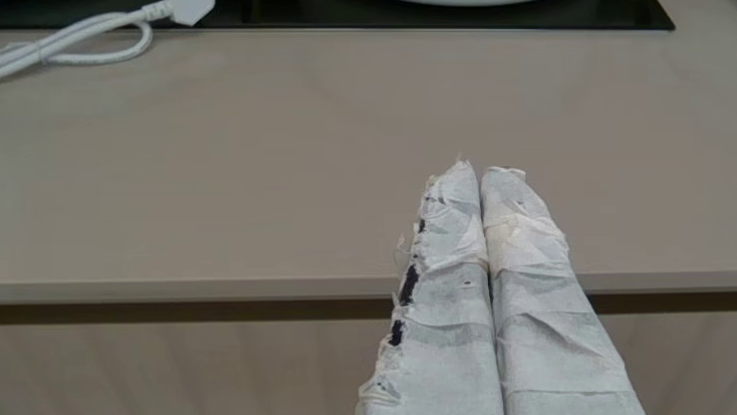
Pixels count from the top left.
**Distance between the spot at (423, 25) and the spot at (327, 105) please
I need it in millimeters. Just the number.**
135

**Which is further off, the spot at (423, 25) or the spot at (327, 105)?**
spot at (423, 25)

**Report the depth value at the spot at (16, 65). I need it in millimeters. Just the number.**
511

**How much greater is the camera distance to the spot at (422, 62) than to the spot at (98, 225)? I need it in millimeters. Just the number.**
113

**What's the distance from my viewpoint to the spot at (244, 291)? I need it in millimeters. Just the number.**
372

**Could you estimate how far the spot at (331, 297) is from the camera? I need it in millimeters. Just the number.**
373

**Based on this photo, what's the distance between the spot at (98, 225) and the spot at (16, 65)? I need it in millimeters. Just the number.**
188

